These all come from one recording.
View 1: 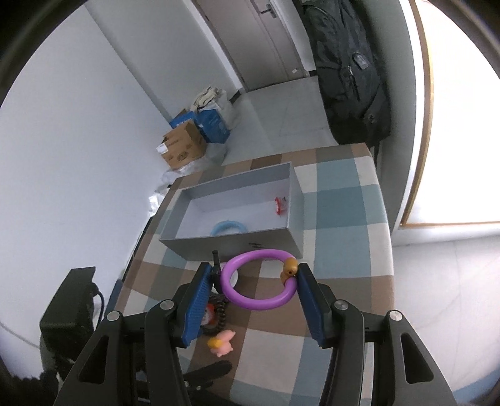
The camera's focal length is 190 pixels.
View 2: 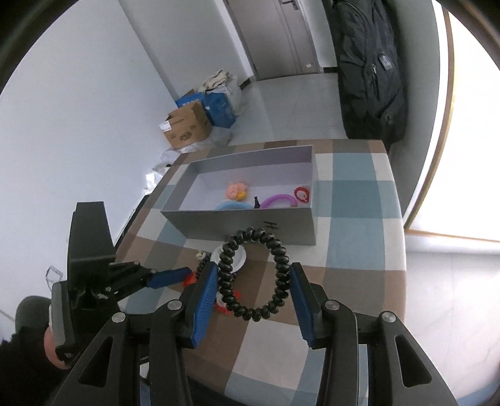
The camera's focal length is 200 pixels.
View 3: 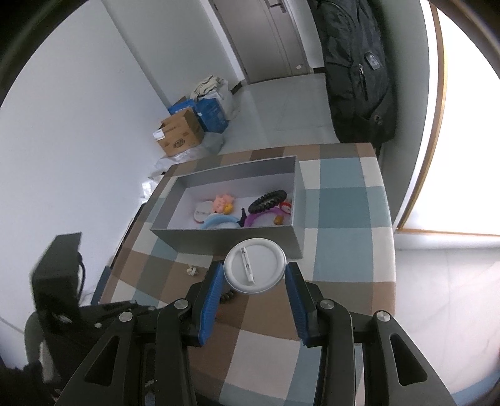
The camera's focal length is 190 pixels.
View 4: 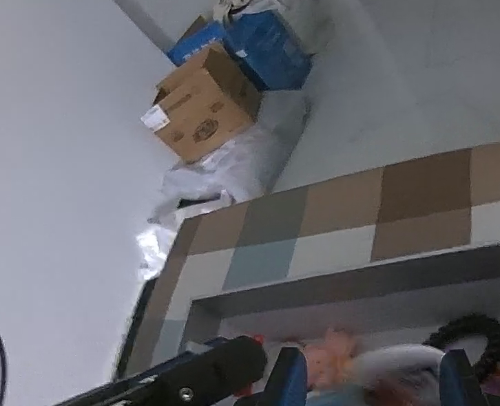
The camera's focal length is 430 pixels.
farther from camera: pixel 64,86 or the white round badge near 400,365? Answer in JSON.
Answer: {"estimate": "pixel 64,86"}
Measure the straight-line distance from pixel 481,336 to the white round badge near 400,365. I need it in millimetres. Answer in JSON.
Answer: {"estimate_mm": 40}
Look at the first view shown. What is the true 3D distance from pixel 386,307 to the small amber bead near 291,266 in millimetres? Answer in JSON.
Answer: {"estimate_mm": 121}
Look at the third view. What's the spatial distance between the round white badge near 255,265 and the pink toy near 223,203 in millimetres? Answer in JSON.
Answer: {"estimate_mm": 160}
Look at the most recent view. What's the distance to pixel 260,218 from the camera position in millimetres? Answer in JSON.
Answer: {"estimate_mm": 346}
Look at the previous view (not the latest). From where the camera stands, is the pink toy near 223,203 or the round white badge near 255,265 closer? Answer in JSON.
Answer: {"estimate": "round white badge"}
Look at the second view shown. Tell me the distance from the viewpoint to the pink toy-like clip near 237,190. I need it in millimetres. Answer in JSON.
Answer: {"estimate_mm": 271}
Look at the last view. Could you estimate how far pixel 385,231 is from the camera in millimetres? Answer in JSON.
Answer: {"estimate_mm": 251}
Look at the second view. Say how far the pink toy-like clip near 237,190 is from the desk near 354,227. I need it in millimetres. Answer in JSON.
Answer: {"estimate_mm": 160}
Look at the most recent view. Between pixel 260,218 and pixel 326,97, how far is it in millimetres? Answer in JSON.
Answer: {"estimate_mm": 1001}
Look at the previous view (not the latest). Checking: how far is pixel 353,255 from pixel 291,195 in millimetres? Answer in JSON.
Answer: {"estimate_mm": 114}
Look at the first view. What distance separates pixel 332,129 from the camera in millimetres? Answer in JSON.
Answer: {"estimate_mm": 471}
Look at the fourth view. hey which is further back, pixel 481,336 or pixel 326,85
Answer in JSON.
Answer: {"estimate": "pixel 326,85"}
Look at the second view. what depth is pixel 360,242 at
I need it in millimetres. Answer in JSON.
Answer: {"estimate_mm": 181}
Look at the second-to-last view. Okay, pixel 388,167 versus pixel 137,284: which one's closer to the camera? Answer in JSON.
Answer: {"estimate": "pixel 137,284"}
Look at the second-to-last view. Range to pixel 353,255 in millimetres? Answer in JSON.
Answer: {"estimate_mm": 179}
